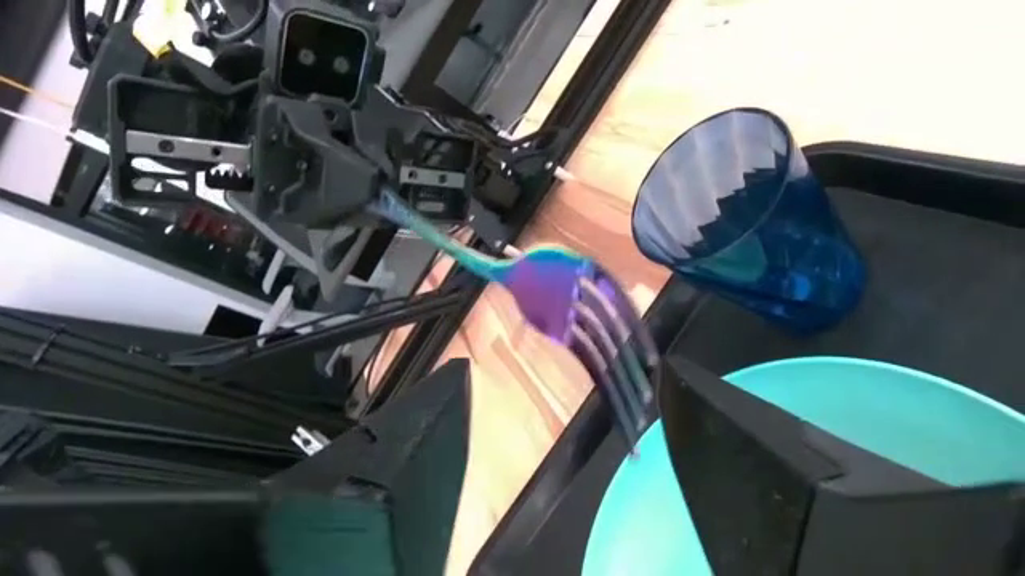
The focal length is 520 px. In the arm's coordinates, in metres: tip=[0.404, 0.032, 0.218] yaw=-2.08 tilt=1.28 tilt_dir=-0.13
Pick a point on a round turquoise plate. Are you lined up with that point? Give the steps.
Round turquoise plate: pixel (899, 410)
Spot straight below the gripper: (962, 565)
Gap right in the picture ≈ 0.013 m (measured parallel to the ground, though from here the point appears left of the landing spot)
Gap up in the picture ≈ 0.057 m
Picture right, in the arm's axes = (cos(yaw), sin(yaw)) = (cos(-2.08), sin(-2.08)) = (-0.487, -0.873)
Picture up, in the arm's axes = (-sin(yaw), cos(yaw)) = (0.873, -0.487)
Move = gap right * picture right + gap up * picture up = 0.013 * (-0.487, -0.873) + 0.057 * (0.873, -0.487) = (0.043, -0.039) m
New position = tip + move = (0.404, 0.032) + (0.043, -0.039) = (0.447, -0.007) m
Distance to move = sqrt(0.043^2 + (-0.039)^2) = 0.058 m
Lined up (within 0.02 m)? 0.058 >= 0.02, so no
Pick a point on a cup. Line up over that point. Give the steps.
Cup: pixel (774, 250)
Spot straight below the gripper: (962, 565)
Gap right in the picture ≈ 0.013 m (measured parallel to the ground, though from here the point appears left of the landing spot)
Gap up in the picture ≈ 0.114 m
Picture right, in the arm's axes = (cos(yaw), sin(yaw)) = (cos(-2.08), sin(-2.08)) = (-0.487, -0.873)
Picture up, in the arm's axes = (-sin(yaw), cos(yaw)) = (0.873, -0.487)
Move = gap right * picture right + gap up * picture up = 0.013 * (-0.487, -0.873) + 0.114 * (0.873, -0.487) = (0.093, -0.067) m
New position = tip + move = (0.404, 0.032) + (0.093, -0.067) = (0.497, -0.035) m
Distance to move = sqrt(0.093^2 + (-0.067)^2) = 0.115 m
Lined up already (within 0.02 m)? 0.115 >= 0.02, so no
